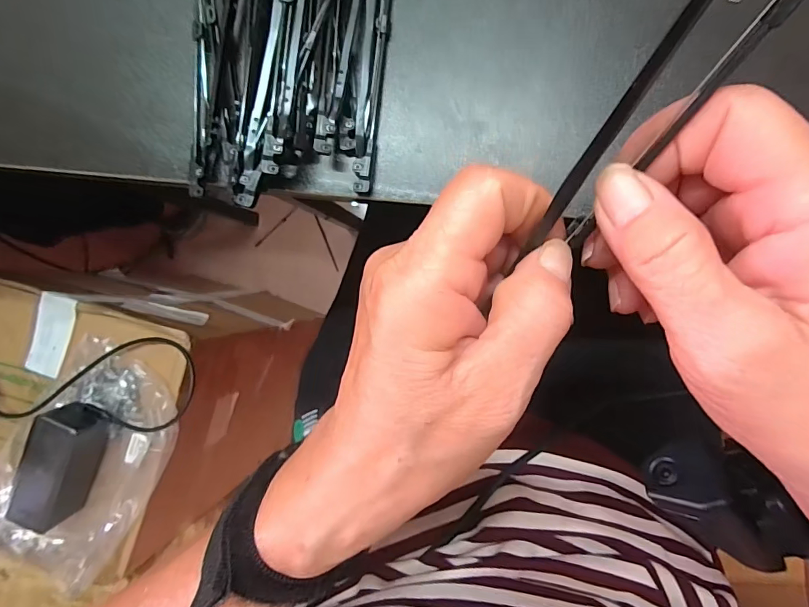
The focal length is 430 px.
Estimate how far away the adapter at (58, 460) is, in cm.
49.5
